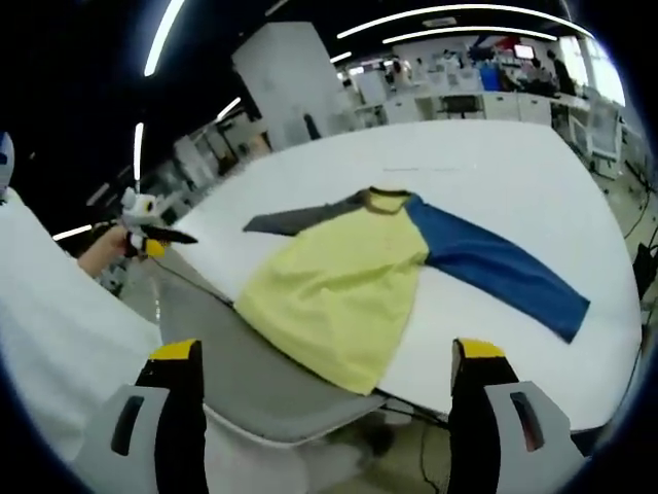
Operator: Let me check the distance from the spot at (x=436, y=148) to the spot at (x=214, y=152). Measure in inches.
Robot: Approximately 204 inches.
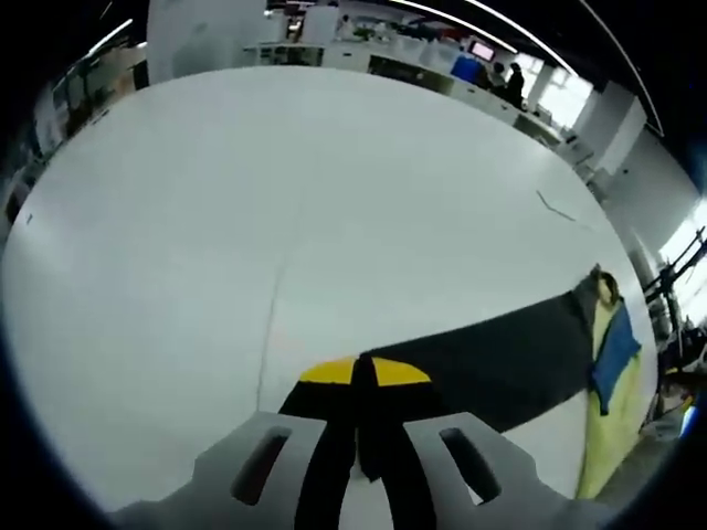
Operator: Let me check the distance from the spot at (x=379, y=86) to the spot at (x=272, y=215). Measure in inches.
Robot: Approximately 24 inches.
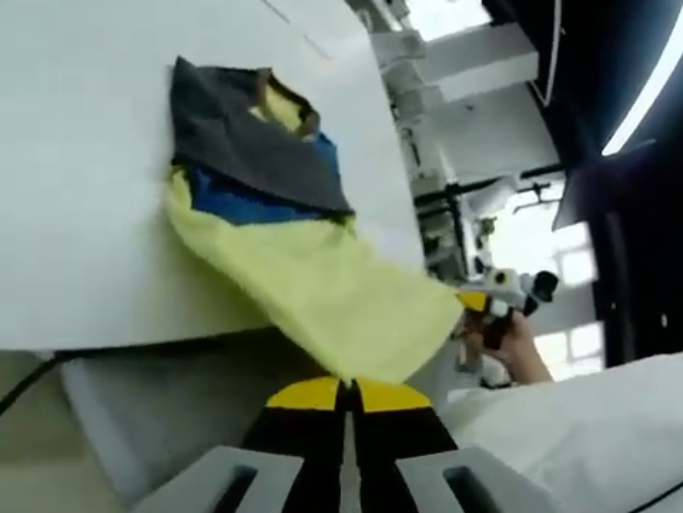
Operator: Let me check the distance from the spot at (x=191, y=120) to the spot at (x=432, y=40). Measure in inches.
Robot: Approximately 199 inches.
